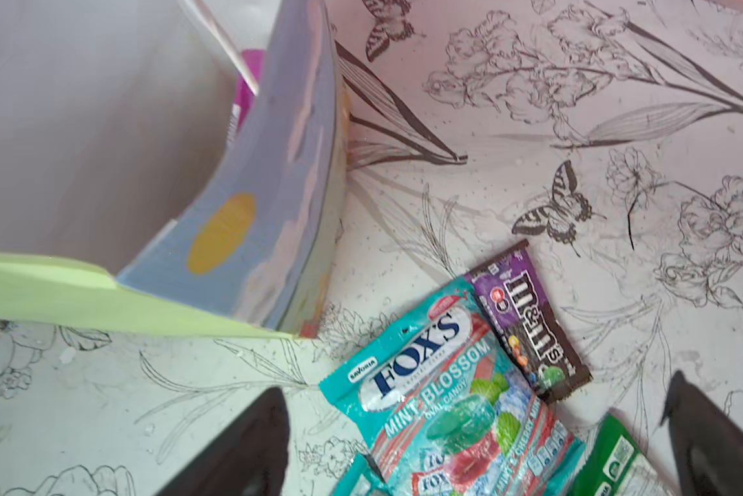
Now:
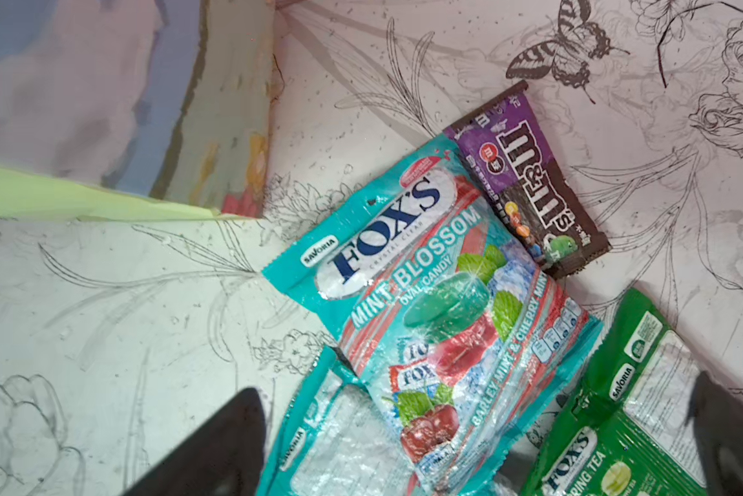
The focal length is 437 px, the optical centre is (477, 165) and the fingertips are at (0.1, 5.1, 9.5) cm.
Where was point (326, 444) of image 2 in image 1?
out of view
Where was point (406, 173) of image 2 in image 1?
[432, 308]
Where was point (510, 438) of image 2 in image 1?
out of view
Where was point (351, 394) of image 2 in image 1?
out of view
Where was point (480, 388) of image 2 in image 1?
out of view
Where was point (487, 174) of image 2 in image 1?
[495, 312]
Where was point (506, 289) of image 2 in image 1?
[508, 410]
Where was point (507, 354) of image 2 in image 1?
[507, 467]
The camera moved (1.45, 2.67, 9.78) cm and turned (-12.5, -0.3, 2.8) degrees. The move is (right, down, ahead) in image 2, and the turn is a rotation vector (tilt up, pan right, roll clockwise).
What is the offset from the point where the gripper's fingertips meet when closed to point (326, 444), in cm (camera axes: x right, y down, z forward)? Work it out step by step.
Match in image 1: out of view, so can't triangulate
Estimated depth ≈ 25.3 cm
Right of the camera ≈ -8.7 cm
Down from the camera ≈ 15.1 cm
From the fingertips = (right, down, depth) - fingertips = (-8.7, 15.1, 25.3) - (0.1, 5.1, 9.5) = (-8.8, 10.0, 15.8) cm
If I closed now, would that point be between the fingertips? no
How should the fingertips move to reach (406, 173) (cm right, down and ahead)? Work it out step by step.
Match in image 1: (432, 308)
Lens distortion: small, but non-square pixels can throw off triangulation
Estimated depth ≈ 28.9 cm
Right of the camera = (x - centre x) × depth / focal length = (406 - 477) × 28.9 / 437 = -4.7 cm
Down from the camera = (y - centre y) × depth / focal length = (173 - 165) × 28.9 / 437 = 0.5 cm
From the fingertips = (right, down, depth) - fingertips = (-4.7, 0.5, 28.9) - (0.1, 5.1, 9.5) = (-4.8, -4.6, 19.4) cm
If I closed now, would that point be between the fingertips? no
